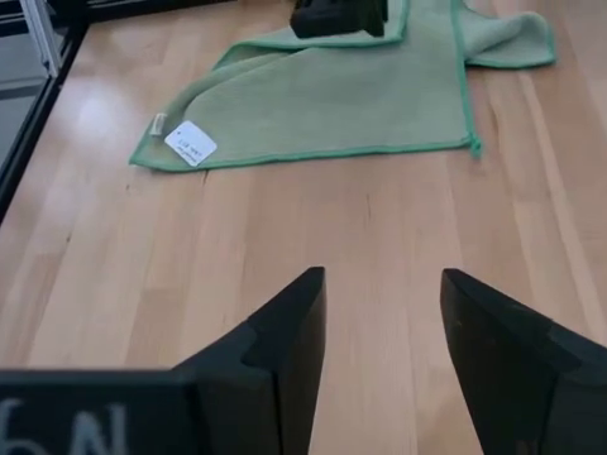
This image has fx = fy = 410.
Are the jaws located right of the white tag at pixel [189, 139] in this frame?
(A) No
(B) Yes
B
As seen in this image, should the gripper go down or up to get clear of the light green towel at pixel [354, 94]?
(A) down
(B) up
A
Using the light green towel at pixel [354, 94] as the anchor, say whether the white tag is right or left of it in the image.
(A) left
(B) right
A
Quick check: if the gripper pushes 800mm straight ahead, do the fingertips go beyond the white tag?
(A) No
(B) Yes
B
